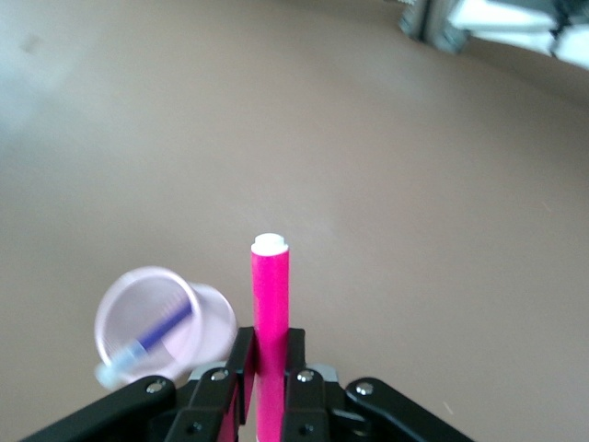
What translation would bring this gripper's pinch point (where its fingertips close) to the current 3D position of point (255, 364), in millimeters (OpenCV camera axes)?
(-7, 0, -15)

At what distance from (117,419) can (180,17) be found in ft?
1.830

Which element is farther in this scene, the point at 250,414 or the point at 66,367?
the point at 66,367

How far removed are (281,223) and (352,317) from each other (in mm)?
126

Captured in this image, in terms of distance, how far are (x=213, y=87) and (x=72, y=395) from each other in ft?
1.294

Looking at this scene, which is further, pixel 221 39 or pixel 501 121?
pixel 221 39

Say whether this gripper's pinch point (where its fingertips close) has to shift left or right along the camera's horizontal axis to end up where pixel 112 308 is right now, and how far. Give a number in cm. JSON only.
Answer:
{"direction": "left", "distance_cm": 14.3}

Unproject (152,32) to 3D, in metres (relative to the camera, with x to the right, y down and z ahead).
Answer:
(-0.210, -0.276, 0.513)

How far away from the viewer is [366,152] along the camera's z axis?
1.331 feet

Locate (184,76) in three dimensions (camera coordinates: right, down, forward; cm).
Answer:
(-15.2, -19.7, 47.9)

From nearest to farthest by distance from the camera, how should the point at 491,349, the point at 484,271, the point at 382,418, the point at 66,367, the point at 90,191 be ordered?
the point at 382,418 → the point at 491,349 → the point at 484,271 → the point at 66,367 → the point at 90,191

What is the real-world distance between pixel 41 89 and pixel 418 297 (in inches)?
22.95

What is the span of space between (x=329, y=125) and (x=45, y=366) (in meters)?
0.420

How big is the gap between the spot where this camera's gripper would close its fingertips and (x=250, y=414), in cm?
21.9

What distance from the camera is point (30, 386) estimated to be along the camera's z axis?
1.266 feet

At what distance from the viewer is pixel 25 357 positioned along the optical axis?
39.7cm

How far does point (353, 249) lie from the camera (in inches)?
14.83

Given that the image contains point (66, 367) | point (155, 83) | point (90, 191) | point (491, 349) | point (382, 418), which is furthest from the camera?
point (155, 83)

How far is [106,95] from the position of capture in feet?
1.612

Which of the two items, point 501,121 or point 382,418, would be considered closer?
point 382,418

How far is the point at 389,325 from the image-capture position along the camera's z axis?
0.349 m

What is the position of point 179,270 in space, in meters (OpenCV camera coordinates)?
(-0.131, 0.054, 0.400)

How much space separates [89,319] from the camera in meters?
0.398

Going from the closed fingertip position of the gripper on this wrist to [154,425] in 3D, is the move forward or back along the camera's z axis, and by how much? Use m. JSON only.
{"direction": "back", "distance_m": 0.060}

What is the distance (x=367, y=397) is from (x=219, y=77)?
45.5cm

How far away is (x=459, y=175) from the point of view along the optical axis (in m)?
0.382

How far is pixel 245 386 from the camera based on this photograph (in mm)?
129
